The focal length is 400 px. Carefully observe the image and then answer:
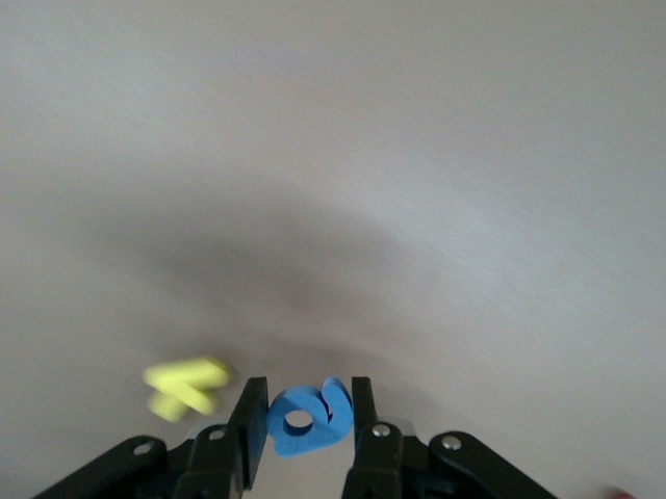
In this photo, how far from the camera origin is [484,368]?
18.3 centimetres

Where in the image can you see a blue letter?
(302, 421)

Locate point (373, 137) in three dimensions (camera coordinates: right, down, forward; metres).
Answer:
(0.017, -0.051, 0.181)

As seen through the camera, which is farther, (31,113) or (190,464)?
(31,113)

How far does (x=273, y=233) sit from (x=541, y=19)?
152 mm

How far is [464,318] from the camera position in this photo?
7.17 inches

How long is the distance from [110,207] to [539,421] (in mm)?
221

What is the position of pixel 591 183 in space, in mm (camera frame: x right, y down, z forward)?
(114, -30, 178)

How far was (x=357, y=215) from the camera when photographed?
18.2 centimetres

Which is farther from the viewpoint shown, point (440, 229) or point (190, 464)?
point (440, 229)

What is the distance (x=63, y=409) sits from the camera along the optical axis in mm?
190

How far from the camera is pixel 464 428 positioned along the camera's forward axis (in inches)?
7.25

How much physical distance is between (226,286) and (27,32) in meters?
0.147

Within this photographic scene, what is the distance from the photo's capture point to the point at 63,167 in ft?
0.608

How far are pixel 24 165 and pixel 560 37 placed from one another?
250mm

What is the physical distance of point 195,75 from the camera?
0.182 metres

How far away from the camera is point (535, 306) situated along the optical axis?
0.593ft
